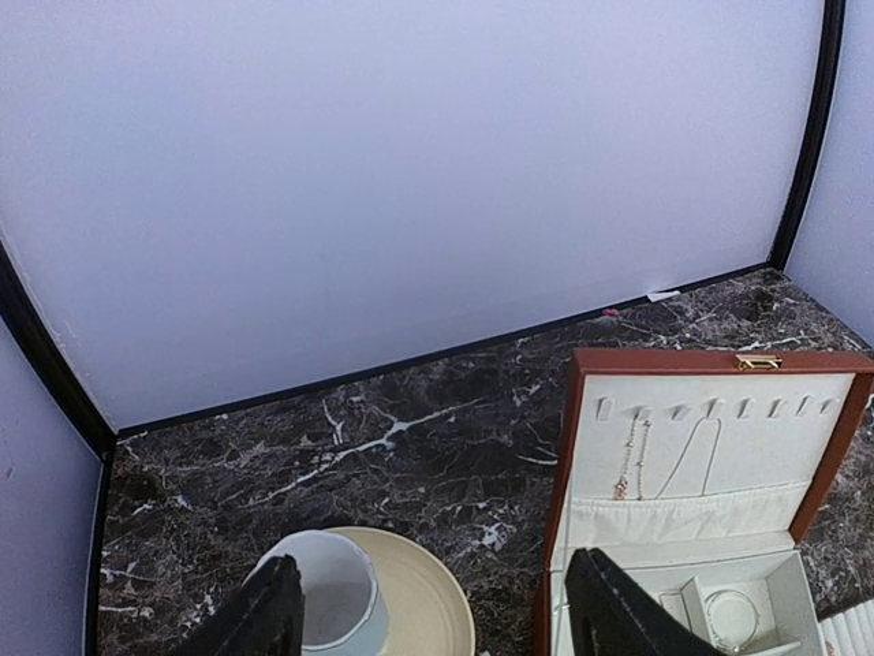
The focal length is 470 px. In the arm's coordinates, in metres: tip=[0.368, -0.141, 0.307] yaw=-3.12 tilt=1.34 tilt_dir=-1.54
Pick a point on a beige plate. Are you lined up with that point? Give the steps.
Beige plate: pixel (426, 602)
Where the gripper would land if it went straight down: below the image
Error right in the image ≈ -0.017 m
Error up in the image ≈ 0.096 m
Image right, in the arm's axes = (cos(yaw), sin(yaw)) = (cos(-3.12), sin(-3.12)) = (-1.000, -0.022)
Image up, in the arm's axes = (-sin(yaw), cos(yaw)) = (0.022, -1.000)
Move = error right × image right + error up × image up = -0.017 × (-1.000, -0.022) + 0.096 × (0.022, -1.000) = (0.019, -0.096) m
New position = tip + move = (0.368, -0.141) + (0.019, -0.096) = (0.387, -0.237) m
Length of the move = √(0.019² + (-0.096)²) = 0.098 m
Lined up (within 0.02 m)? 0.098 ≥ 0.02, so no
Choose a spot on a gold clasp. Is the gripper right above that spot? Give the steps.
Gold clasp: pixel (744, 361)
Where the gripper would land if it went straight down: below the image
Error right in the image ≈ 0.187 m
Error up in the image ≈ 0.137 m
Image right, in the arm's axes = (cos(yaw), sin(yaw)) = (cos(-3.12), sin(-3.12)) = (-1.000, -0.022)
Image up, in the arm's axes = (-sin(yaw), cos(yaw)) = (0.022, -1.000)
Move = error right × image right + error up × image up = 0.187 × (-1.000, -0.022) + 0.137 × (0.022, -1.000) = (-0.184, -0.141) m
New position = tip + move = (0.368, -0.141) + (-0.184, -0.141) = (0.184, -0.282) m
Length of the move = √((-0.184)² + (-0.141)²) = 0.232 m
Lined up (within 0.02 m)? 0.232 ≥ 0.02, so no
